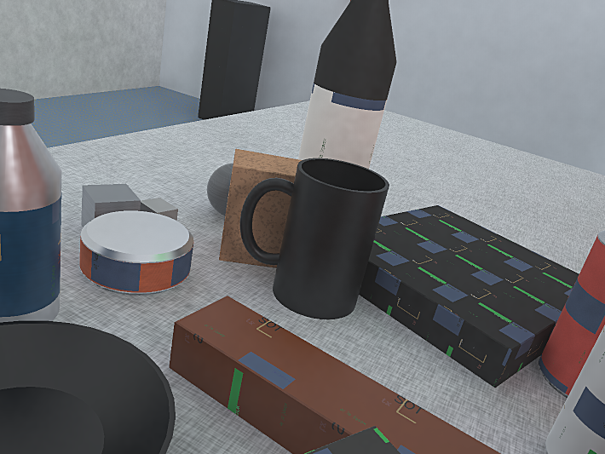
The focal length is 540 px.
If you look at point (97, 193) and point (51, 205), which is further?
point (97, 193)

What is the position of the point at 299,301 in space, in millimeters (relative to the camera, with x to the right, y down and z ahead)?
(-2, 59, 425)

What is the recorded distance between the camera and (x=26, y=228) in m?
0.32

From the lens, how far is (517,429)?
354 mm

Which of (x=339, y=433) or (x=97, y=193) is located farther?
(x=97, y=193)

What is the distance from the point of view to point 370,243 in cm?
41.9

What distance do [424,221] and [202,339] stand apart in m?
0.33

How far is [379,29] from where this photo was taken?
1.637 feet

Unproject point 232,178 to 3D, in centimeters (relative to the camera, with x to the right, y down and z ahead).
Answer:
(-5.8, -4.0, 45.2)

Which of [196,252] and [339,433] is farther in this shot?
[196,252]

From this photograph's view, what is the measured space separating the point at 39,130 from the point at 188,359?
255.4cm

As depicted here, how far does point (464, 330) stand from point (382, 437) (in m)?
0.20

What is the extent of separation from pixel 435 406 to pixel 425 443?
8.8cm

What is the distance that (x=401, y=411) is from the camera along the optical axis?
29.4 cm

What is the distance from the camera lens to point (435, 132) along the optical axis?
4.004ft

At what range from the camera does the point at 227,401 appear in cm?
31.9

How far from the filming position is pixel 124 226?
1.415 ft
